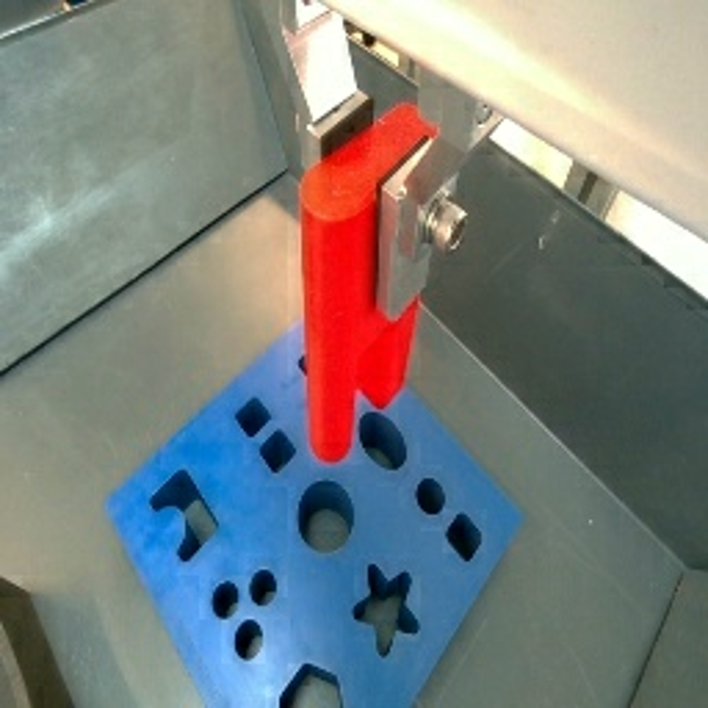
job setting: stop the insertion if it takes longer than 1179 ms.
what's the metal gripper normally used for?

grabbing and holding objects

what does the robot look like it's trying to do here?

it seems to be fitting a held piece into matching holes in a board.

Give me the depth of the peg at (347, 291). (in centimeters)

13.0

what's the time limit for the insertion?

1179 ms

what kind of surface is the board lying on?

a plain grey bin floor

